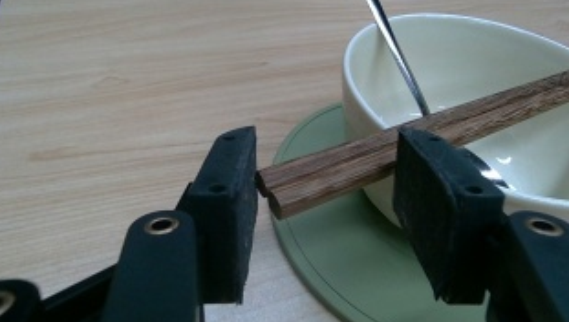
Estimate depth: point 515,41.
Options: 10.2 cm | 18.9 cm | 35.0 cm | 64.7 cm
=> 18.9 cm
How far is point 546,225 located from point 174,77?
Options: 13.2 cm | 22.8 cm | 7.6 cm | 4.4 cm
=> 22.8 cm
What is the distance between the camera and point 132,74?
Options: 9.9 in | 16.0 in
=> 9.9 in
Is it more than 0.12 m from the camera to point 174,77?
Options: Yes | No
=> Yes
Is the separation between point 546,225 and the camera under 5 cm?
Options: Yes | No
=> No
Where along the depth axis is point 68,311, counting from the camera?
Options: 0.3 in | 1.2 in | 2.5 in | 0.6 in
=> 2.5 in
